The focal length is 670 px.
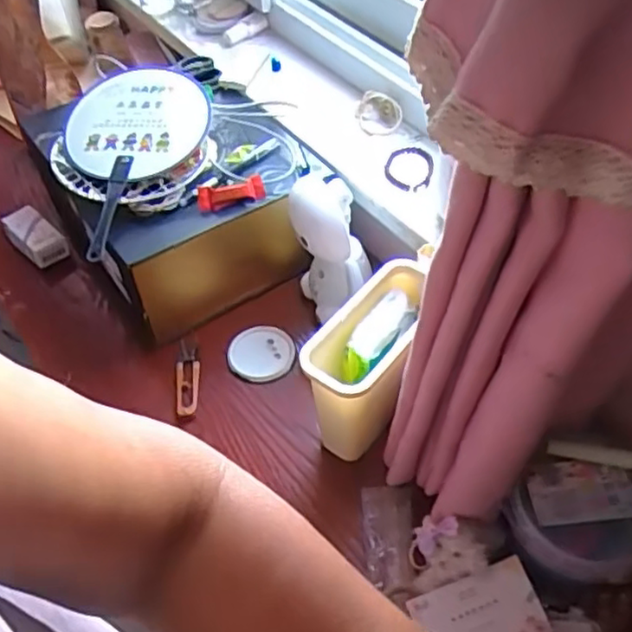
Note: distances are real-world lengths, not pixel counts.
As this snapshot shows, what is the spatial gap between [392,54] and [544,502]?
1.853ft

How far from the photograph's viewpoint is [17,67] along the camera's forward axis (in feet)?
2.811

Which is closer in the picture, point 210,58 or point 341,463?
point 341,463

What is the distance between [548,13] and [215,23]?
31.83 inches

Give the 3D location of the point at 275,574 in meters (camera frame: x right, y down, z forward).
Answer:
(-0.017, 0.109, 0.281)

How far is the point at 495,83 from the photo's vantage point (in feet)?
0.864

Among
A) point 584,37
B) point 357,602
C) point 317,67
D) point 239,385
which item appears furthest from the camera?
point 317,67

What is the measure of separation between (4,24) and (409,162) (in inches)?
21.58

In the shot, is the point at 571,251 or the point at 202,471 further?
the point at 571,251

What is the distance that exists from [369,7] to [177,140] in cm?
38.2

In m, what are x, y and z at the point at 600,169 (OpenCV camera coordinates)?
(0.122, -0.063, 0.281)

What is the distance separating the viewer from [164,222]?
70.4cm

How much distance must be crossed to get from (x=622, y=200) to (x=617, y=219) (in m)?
0.024

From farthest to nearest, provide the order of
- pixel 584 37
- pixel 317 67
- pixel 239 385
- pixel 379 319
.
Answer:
pixel 317 67, pixel 239 385, pixel 379 319, pixel 584 37

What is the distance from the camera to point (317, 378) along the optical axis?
534 millimetres

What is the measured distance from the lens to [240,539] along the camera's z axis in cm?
28.3

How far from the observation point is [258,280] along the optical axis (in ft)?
2.621

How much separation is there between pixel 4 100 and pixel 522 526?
0.933 m

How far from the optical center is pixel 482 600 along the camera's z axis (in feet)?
1.681

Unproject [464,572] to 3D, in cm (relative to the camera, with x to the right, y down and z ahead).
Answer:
(11.6, 20.1, 51.5)

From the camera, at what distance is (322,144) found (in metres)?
0.803

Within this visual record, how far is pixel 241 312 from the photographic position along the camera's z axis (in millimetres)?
775

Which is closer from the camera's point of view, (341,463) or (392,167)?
(341,463)
